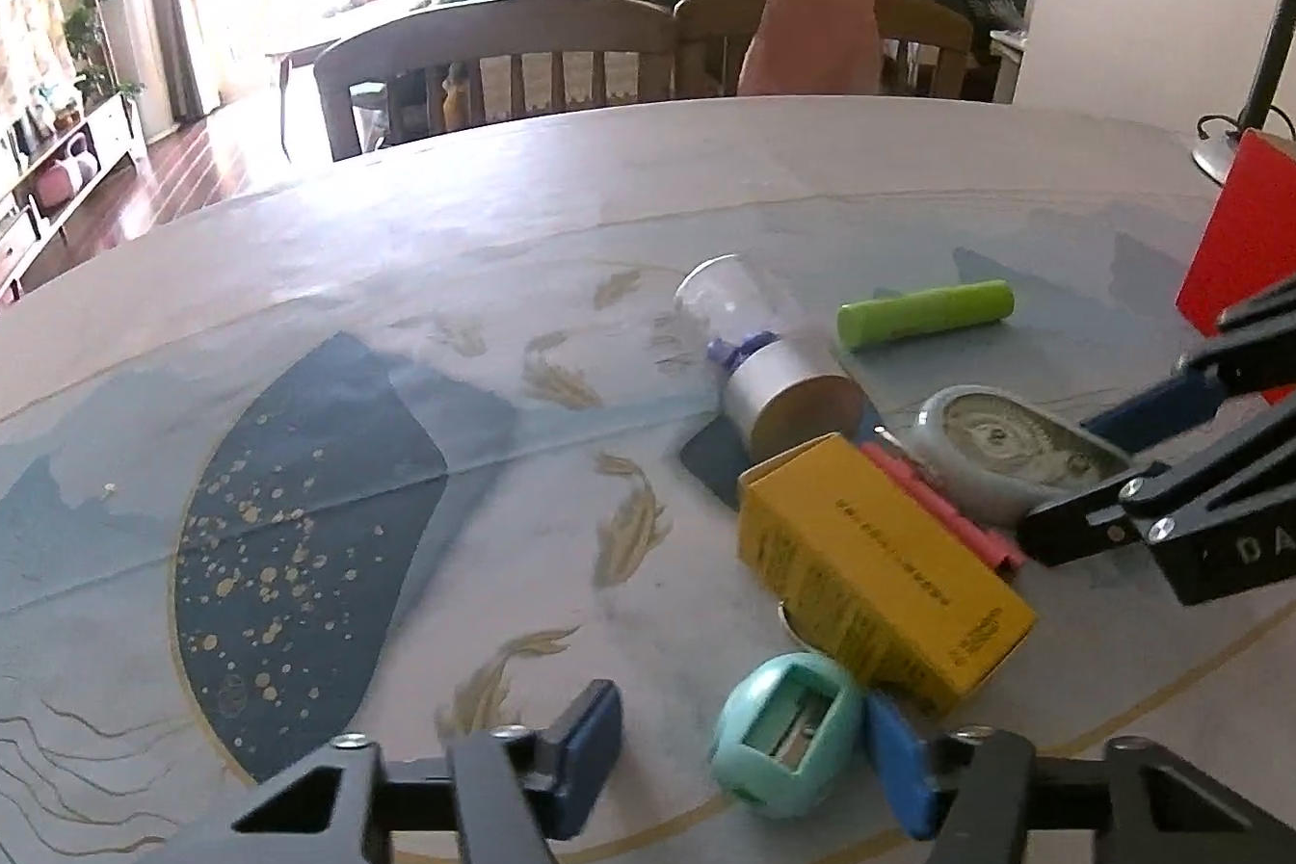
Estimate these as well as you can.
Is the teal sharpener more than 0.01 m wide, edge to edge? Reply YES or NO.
YES
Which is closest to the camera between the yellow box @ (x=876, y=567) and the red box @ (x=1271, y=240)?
yellow box
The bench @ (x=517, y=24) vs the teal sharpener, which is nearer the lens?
teal sharpener
